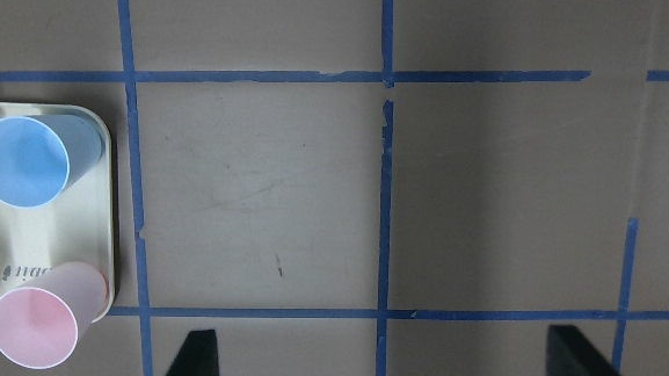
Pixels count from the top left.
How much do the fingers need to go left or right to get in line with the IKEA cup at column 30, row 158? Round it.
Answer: 29 cm left
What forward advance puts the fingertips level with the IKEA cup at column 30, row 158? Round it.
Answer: around 33 cm
